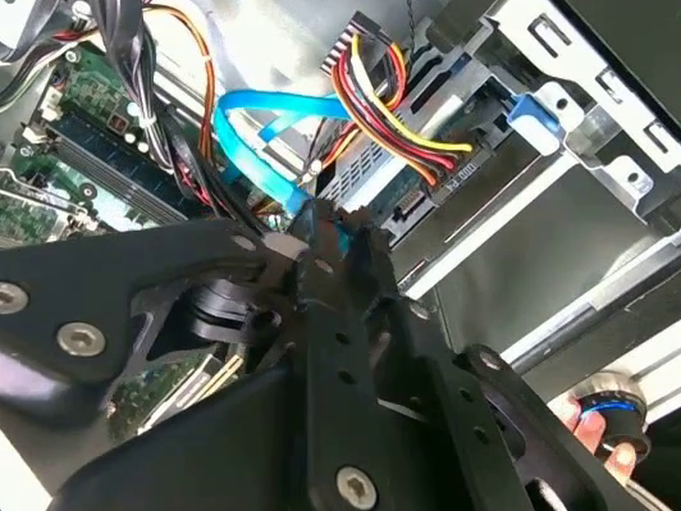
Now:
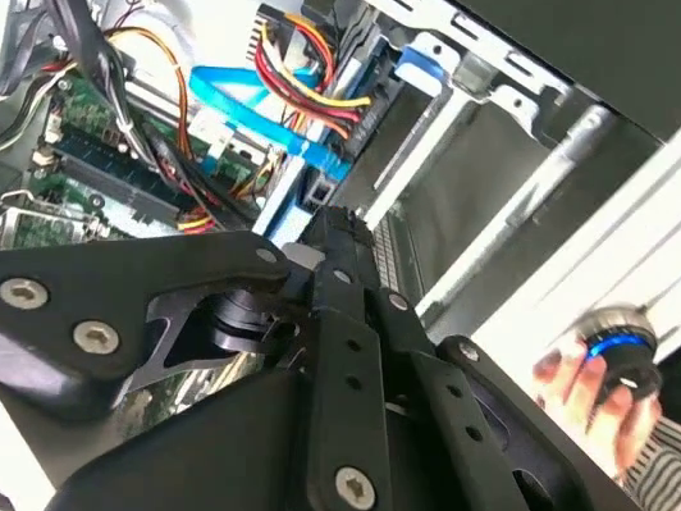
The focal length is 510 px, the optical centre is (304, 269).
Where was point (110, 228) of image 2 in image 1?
[98, 222]
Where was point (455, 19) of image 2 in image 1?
[601, 75]
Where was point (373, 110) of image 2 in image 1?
[475, 160]
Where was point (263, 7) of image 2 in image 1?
[358, 15]
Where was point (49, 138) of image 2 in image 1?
[46, 115]
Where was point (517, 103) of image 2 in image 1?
[632, 176]
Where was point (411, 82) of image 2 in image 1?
[523, 135]
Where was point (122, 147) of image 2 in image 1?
[129, 137]
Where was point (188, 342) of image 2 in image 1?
on the gripper
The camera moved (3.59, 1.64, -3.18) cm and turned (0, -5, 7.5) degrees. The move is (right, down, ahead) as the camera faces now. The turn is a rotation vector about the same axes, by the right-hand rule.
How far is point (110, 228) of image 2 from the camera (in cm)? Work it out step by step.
In image 1: (98, 222)
Lens distortion: small
With the camera's turn undone = (98, 222) rotated by (0, 5, -7.5) degrees = (144, 247)
Parallax in x = 144 − 110 = 34 px
Pixels from centre = 144 − 304 = -160 px
Depth = (focal length × move right − pixels from centre × move ahead) ÷ parallax = (510 × 3.59 − (-160) × (-3.18)) ÷ 34 = (1830.9 − 508.8) ÷ 34 = 1322.1 ÷ 34 = 38.9 cm
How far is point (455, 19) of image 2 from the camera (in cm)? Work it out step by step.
In image 1: (601, 75)
Lens distortion: small
With the camera's turn undone = (601, 75) rotated by (0, 5, -7.5) degrees = (634, 22)
Parallax in x = 634 − 455 = 179 px
Pixels from centre = 634 − 304 = 330 px
Depth = (focal length × move right − pixels from centre × move ahead) ÷ parallax = (510 × 3.59 − 330 × (-3.18)) ÷ 179 = (1830.9 − (-1049.4)) ÷ 179 = 2880.3 ÷ 179 = 16.1 cm
